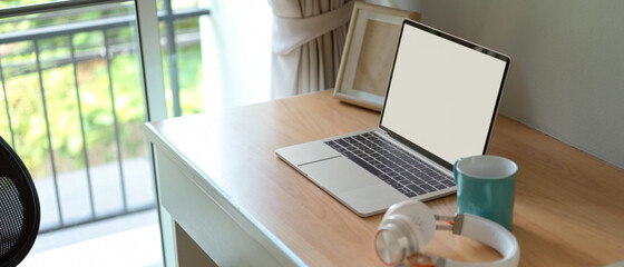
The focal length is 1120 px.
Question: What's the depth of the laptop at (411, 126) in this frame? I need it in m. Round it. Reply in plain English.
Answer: About 1.9 m from the camera.

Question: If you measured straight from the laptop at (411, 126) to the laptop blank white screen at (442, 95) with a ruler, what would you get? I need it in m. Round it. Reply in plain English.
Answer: About 0.1 m apart.

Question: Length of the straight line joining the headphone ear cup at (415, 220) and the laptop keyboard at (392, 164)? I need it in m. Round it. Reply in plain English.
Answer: roughly 0.3 m

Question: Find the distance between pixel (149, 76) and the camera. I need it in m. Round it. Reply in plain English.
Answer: About 2.7 m.

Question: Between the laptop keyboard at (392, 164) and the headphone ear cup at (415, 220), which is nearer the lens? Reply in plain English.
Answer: That would be the headphone ear cup.

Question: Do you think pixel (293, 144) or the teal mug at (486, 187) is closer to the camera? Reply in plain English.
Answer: Closer: the teal mug at (486, 187)

